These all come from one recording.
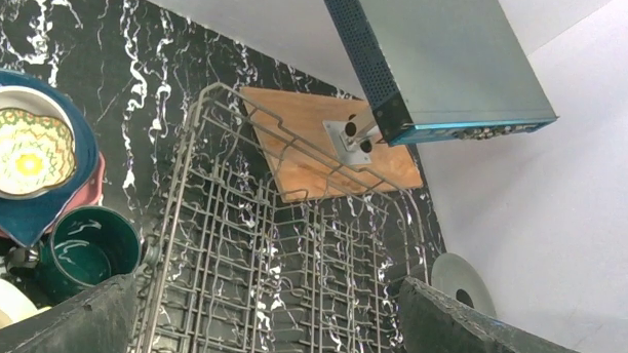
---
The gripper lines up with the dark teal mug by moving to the left.
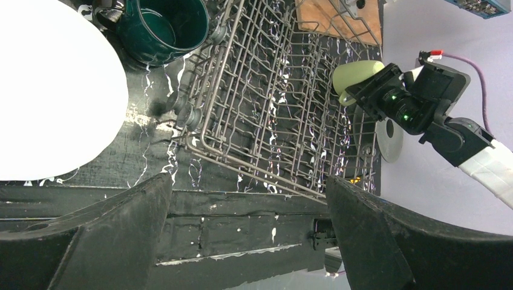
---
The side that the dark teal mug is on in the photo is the left.
